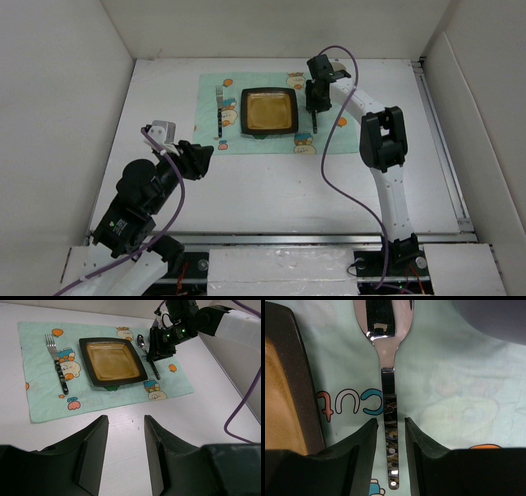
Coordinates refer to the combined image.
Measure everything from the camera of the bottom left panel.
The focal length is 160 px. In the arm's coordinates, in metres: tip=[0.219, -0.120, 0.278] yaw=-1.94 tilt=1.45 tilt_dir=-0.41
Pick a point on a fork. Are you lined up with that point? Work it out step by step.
Fork: pixel (57, 367)
Where the gripper would land if lowered straight down: (90, 466)
Error right in the picture ≈ -0.129 m
Error up in the picture ≈ 0.260 m
Picture right, in the arm's axes = (cos(yaw), sin(yaw)) = (cos(-1.94), sin(-1.94)) = (-0.361, -0.933)
Picture up, in the arm's axes = (-sin(yaw), cos(yaw)) = (0.933, -0.361)
Move = error right × picture right + error up × picture up = -0.129 × (-0.361, -0.933) + 0.260 × (0.933, -0.361) = (0.289, 0.026) m
Goal = tip + move = (0.219, -0.120) + (0.289, 0.026) = (0.508, -0.094) m
Distance to move = √(0.289² + 0.026²) = 0.290 m
Lined up (within 0.02 m)? 0.290 ≥ 0.02, so no
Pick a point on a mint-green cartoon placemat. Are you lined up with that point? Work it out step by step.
Mint-green cartoon placemat: pixel (41, 397)
Where the gripper would land if lowered straight down: (90, 466)
Error right in the picture ≈ -0.147 m
Error up in the picture ≈ 0.158 m
Picture right, in the arm's axes = (cos(yaw), sin(yaw)) = (cos(-1.94), sin(-1.94)) = (-0.361, -0.933)
Picture up, in the arm's axes = (-sin(yaw), cos(yaw)) = (0.933, -0.361)
Move = error right × picture right + error up × picture up = -0.147 × (-0.361, -0.933) + 0.158 × (0.933, -0.361) = (0.200, 0.080) m
Goal = tip + move = (0.219, -0.120) + (0.200, 0.080) = (0.419, -0.040) m
Distance to move = √(0.200² + 0.080²) = 0.215 m
Lined up (within 0.02 m)? 0.215 ≥ 0.02, so no
